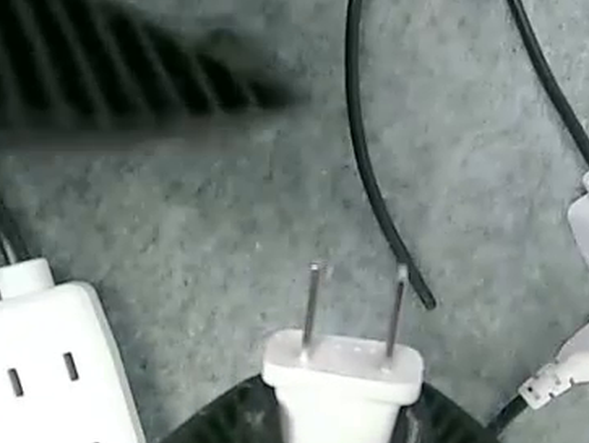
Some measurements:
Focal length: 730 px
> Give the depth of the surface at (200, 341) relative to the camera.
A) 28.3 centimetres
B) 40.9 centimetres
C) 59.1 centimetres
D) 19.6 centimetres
D
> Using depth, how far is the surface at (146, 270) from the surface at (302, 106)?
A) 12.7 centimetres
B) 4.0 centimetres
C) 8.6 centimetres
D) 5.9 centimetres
D
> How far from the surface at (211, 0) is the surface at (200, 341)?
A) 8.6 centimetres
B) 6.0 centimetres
A
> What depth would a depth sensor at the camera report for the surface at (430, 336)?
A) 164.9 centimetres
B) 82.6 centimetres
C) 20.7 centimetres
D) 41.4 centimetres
C
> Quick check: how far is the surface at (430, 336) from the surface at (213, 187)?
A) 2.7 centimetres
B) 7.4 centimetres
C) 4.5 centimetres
B
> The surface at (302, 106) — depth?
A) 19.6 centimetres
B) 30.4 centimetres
A
